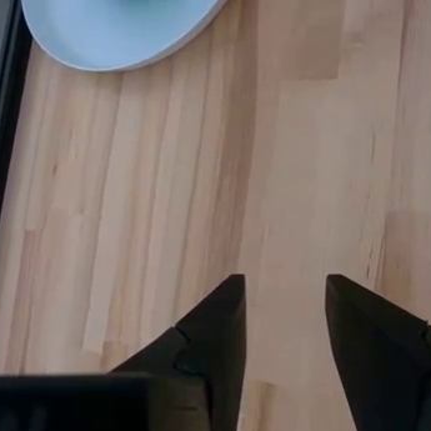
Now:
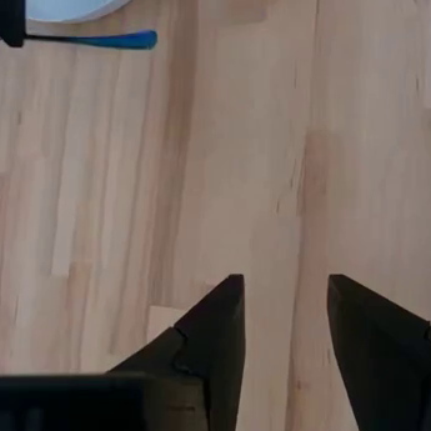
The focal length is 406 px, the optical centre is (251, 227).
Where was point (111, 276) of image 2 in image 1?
hidden
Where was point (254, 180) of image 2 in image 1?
[322, 262]
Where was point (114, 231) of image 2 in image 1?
[155, 307]
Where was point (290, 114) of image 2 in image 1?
[367, 187]
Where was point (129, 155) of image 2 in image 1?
[175, 220]
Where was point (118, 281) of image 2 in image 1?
hidden
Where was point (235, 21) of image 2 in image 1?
[302, 75]
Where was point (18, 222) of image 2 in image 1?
[48, 286]
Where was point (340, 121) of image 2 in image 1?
[429, 200]
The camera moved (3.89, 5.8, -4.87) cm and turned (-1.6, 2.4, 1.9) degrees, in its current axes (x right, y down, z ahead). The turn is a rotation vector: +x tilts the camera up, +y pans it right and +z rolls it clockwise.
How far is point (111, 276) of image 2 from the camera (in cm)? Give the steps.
Same point in image 1: hidden, so can't triangulate
Depth ~ 39.4 cm
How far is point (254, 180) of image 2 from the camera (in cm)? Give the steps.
Same point in image 1: (322, 262)
Lens distortion: small
With the camera's turn undone = (322, 262) rotated by (1.6, -2.4, -1.9) degrees = (305, 248)
Disparity in y = 248 - 180 = 68 px
Pixels from centre = 248 - 227 = 21 px
Depth = (focal length * move down - pixels from centre * move ahead) / disparity = (406 * 5.8 - 21 * (-4.87)) / 68 = (2354.8 - (-102.27)) / 68 = 2457.07 / 68 = 36.1 cm
